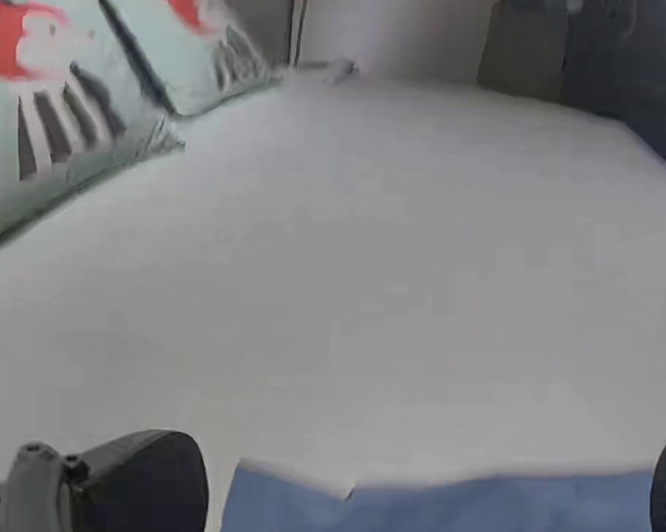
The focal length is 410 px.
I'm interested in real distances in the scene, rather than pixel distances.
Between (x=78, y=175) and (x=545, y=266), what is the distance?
0.59 m

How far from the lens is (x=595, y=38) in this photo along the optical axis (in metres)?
2.06

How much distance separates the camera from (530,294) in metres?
0.36

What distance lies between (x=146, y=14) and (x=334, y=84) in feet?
1.74

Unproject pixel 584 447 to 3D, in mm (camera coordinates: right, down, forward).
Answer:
(162, 127, 226)

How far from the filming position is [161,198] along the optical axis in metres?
0.51

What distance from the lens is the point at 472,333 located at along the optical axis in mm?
322

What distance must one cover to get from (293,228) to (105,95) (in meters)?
0.36

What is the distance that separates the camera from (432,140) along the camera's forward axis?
709mm

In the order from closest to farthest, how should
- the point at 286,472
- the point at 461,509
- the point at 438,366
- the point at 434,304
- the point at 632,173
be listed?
the point at 461,509, the point at 286,472, the point at 438,366, the point at 434,304, the point at 632,173

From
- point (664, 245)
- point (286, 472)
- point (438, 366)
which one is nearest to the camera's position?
point (286, 472)

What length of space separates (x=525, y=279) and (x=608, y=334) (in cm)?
10.0

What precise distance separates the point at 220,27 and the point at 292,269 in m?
0.77

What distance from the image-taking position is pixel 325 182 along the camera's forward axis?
54.8cm

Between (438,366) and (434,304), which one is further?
(434,304)

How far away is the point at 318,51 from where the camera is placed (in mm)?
2527

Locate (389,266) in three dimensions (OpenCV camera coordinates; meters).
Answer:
(0.053, 0.000, 0.396)

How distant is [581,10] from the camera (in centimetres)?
199.2

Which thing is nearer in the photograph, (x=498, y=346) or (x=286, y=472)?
(x=286, y=472)

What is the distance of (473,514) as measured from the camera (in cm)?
20.0

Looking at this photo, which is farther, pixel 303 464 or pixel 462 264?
pixel 462 264

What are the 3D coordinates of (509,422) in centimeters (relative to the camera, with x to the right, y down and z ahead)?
(11.4, 10.9, 25.0)

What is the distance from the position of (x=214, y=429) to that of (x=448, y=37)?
8.905 feet
